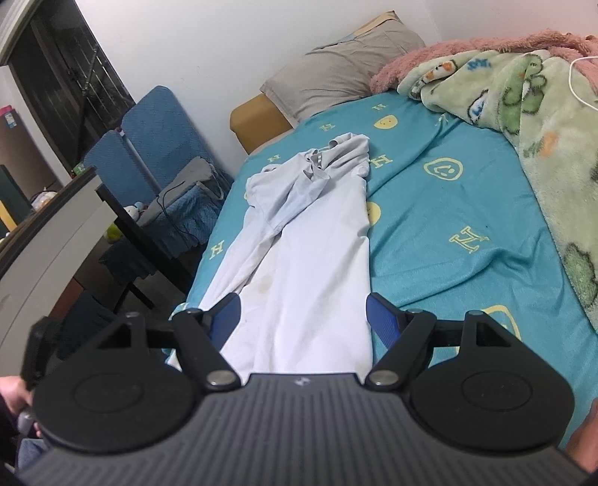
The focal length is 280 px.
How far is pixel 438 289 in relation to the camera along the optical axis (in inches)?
10.56

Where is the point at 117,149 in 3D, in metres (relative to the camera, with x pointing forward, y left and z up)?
(1.240, 1.032, 0.457)

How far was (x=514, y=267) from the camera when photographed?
0.243 meters

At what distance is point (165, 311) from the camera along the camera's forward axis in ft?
4.188

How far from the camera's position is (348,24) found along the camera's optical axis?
0.965 metres

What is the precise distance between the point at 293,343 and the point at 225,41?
1272mm

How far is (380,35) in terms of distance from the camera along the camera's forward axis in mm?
878

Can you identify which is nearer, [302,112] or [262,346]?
[262,346]

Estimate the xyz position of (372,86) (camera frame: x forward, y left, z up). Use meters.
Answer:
(0.912, -0.253, 0.538)

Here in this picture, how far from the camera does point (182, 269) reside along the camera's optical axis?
993mm

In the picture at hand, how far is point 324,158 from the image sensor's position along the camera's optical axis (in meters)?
0.565

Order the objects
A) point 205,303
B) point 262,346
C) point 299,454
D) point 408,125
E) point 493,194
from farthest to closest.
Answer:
1. point 408,125
2. point 205,303
3. point 493,194
4. point 262,346
5. point 299,454

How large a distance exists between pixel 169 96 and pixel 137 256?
802 mm

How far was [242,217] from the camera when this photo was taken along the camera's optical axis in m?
0.655

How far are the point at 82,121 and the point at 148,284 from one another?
114.9 cm

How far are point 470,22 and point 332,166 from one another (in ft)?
2.926

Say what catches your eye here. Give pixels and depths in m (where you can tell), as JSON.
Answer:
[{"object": "grey pillow", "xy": [336, 75], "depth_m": 0.924}, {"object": "teal sheet", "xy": [449, 232], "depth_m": 0.334}, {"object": "blue chair", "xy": [157, 150], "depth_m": 1.268}, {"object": "dark desk", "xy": [56, 232]}, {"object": "green blanket", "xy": [542, 123]}]

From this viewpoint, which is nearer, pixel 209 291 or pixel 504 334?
pixel 504 334
